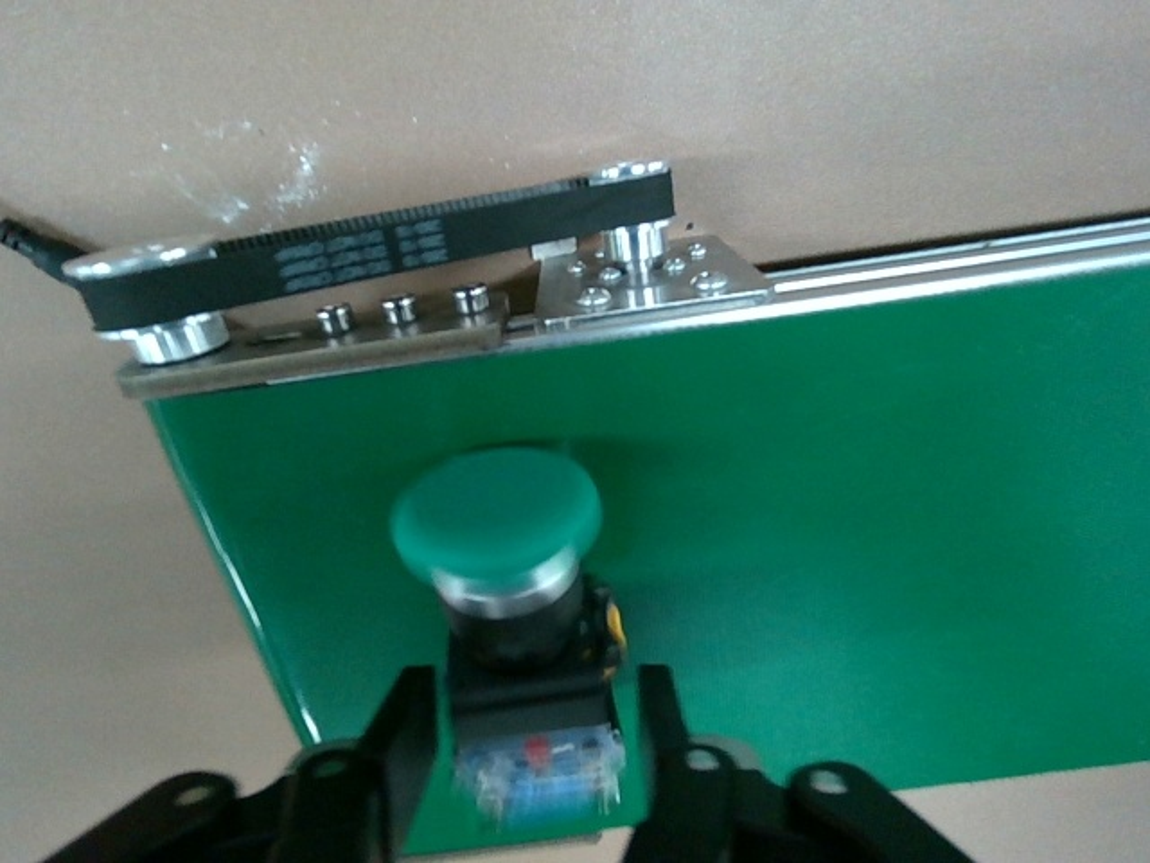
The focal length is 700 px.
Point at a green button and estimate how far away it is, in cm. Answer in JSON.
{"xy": [489, 513], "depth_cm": 13.6}
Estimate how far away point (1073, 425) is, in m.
0.151
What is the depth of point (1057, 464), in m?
0.155
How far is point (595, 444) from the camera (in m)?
0.148
